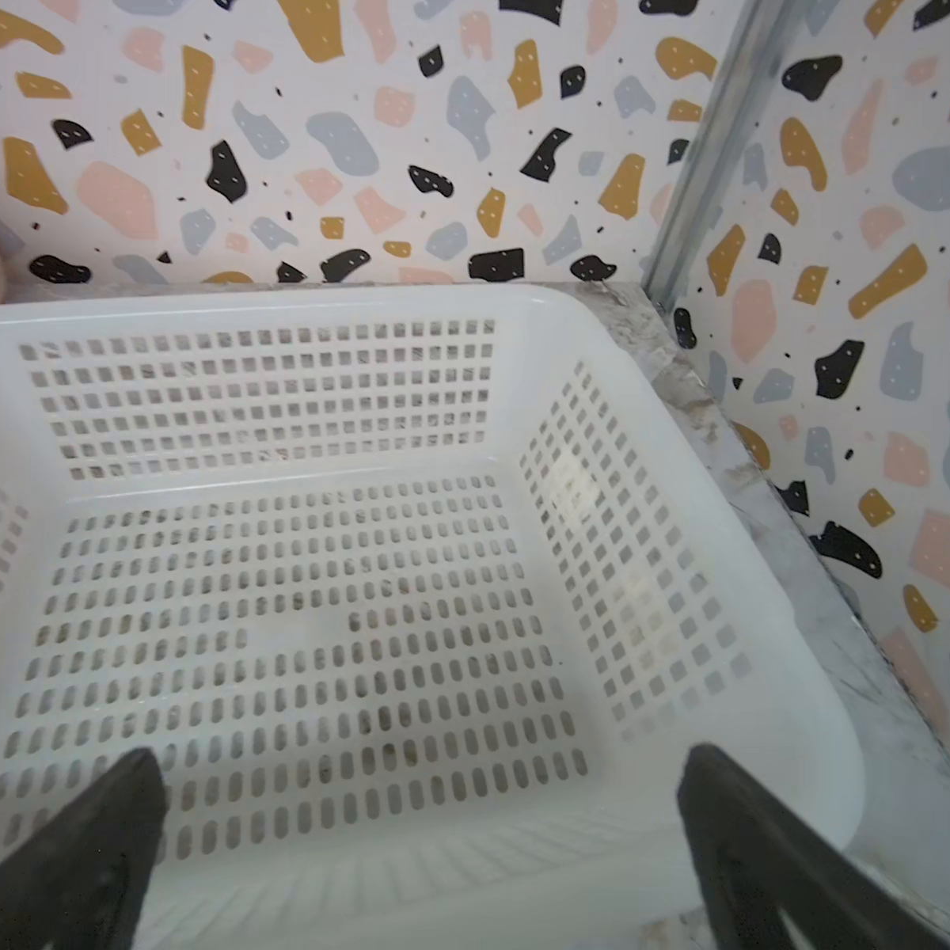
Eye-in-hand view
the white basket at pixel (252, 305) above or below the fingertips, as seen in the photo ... above
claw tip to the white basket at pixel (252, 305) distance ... 24 centimeters
